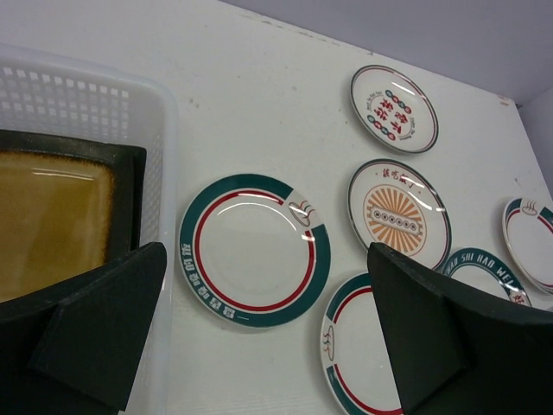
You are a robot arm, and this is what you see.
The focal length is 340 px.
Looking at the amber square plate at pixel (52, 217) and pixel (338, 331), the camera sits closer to the amber square plate at pixel (52, 217).
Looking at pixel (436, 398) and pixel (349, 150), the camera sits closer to pixel (436, 398).
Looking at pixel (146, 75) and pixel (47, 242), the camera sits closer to pixel (47, 242).
